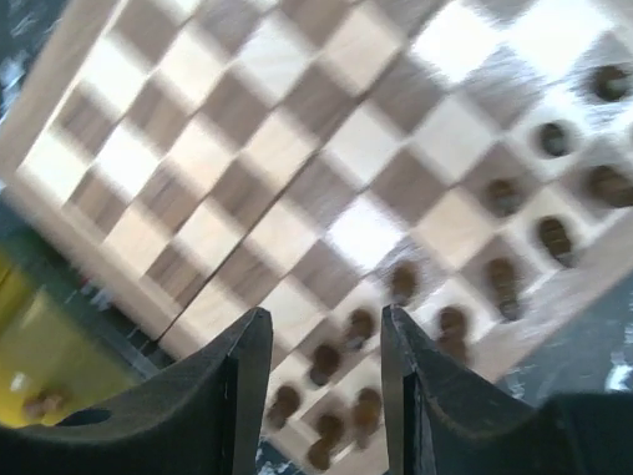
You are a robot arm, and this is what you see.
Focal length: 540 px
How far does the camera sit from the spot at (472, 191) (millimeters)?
246 millimetres

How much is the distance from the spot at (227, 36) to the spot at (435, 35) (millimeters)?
98 millimetres

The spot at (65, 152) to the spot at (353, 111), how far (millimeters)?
160 millimetres

